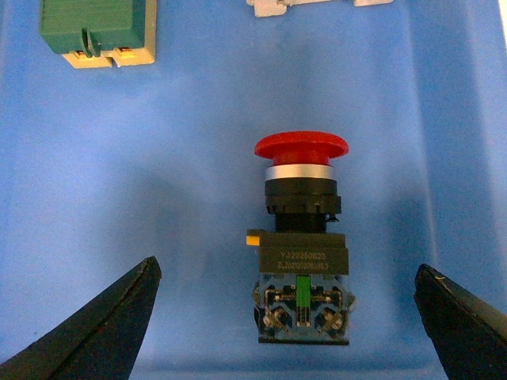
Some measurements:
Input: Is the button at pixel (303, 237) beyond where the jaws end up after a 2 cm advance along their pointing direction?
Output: No
